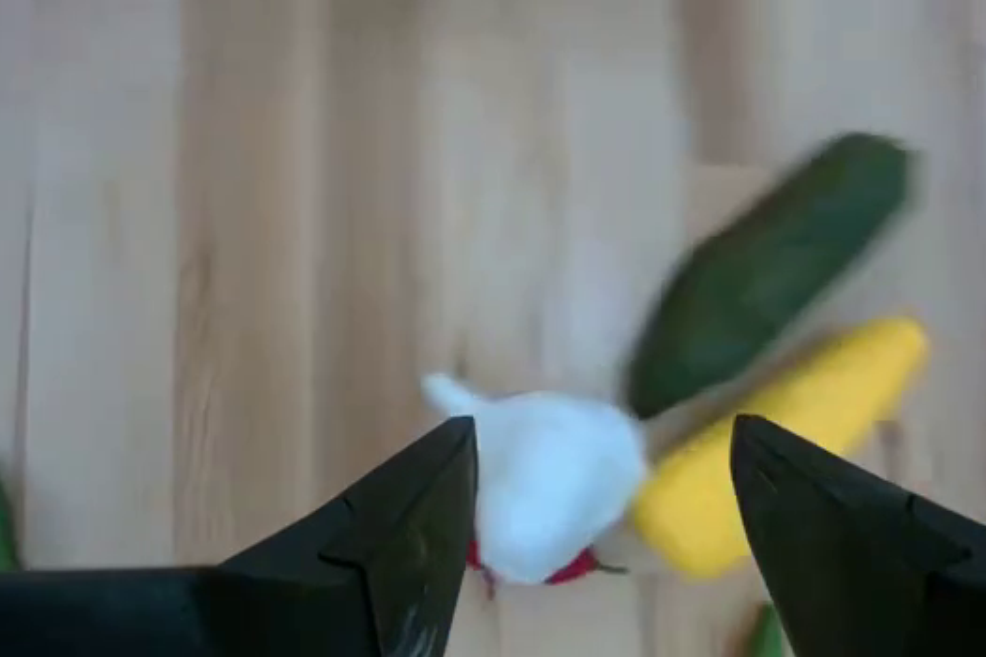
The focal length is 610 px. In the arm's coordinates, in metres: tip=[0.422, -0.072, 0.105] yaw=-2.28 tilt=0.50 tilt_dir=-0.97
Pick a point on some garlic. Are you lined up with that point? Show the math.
Garlic: at (551, 477)
Where the gripper would land: (558, 436)
Offset right in the picture ≈ -0.003 m
Offset up in the picture ≈ -0.010 m
Picture right, in the arm's axes = (cos(yaw), sin(yaw)) = (cos(-2.28), sin(-2.28)) = (-0.651, -0.759)
Picture up, in the arm's axes = (-sin(yaw), cos(yaw)) = (0.759, -0.651)
Move = offset right * picture right + offset up * picture up = -0.003 * (-0.651, -0.759) + (-0.010) * (0.759, -0.651) = (-0.006, 0.009) m
Target = tip + move = (0.422, -0.072) + (-0.006, 0.009) = (0.416, -0.063) m
Length of the move = sqrt((-0.006)^2 + 0.009^2) = 0.011 m
Lined up (within 0.02 m)? 0.011 < 0.02, so yes
